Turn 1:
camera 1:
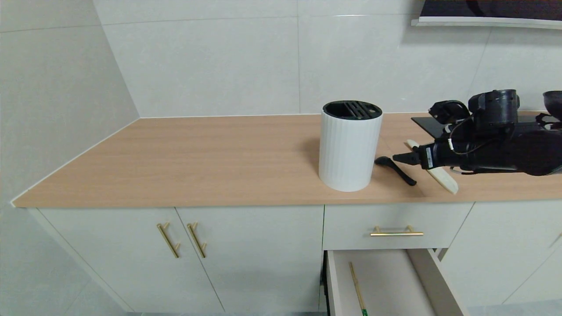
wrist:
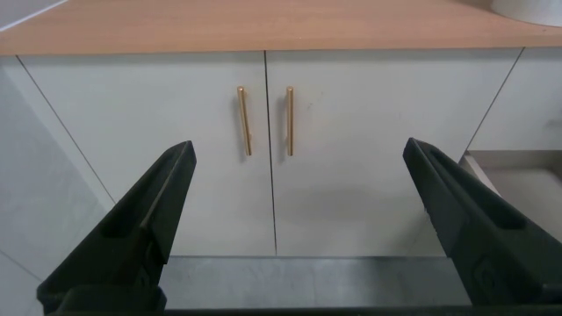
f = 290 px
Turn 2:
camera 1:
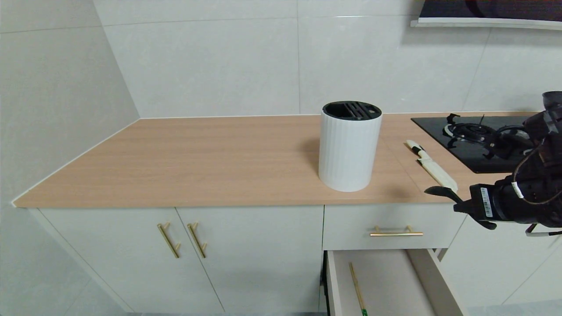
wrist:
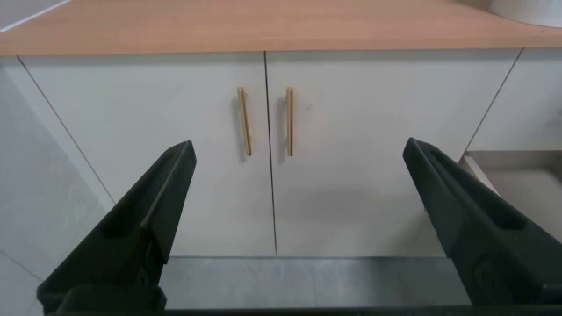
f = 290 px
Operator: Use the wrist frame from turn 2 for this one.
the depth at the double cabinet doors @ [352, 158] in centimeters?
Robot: Measured from the camera, the double cabinet doors @ [352, 158] are 59.3 centimeters away.
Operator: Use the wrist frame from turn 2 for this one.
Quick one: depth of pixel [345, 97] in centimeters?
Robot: The picture puts pixel [345, 97] at a depth of 48.8 centimeters.
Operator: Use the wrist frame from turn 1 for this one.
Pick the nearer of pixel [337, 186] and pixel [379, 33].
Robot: Checking pixel [337, 186] against pixel [379, 33], the one with less depth is pixel [379, 33].
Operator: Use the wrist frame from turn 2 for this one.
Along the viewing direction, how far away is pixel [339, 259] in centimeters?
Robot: From the lens, pixel [339, 259] is about 96.7 centimeters away.
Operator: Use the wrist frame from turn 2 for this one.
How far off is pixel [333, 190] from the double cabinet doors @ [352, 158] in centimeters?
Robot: The 3D distance between the double cabinet doors @ [352, 158] and pixel [333, 190] comes to 10.4 centimeters.
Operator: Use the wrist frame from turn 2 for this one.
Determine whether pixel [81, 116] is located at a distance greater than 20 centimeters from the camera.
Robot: Yes
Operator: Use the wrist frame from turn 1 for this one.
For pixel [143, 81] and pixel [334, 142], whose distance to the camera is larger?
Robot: Comparing pixel [143, 81] with pixel [334, 142], the object at greater depth is pixel [334, 142].
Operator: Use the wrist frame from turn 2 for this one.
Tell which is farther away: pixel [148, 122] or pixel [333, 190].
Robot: Between pixel [148, 122] and pixel [333, 190], the object deeper in the scene is pixel [333, 190].
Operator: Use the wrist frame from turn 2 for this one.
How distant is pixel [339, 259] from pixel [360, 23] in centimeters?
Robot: Going straight from pixel [360, 23] to pixel [339, 259] covers 75.8 centimeters.
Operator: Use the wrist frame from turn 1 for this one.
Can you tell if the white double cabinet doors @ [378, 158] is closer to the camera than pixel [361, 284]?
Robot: Yes
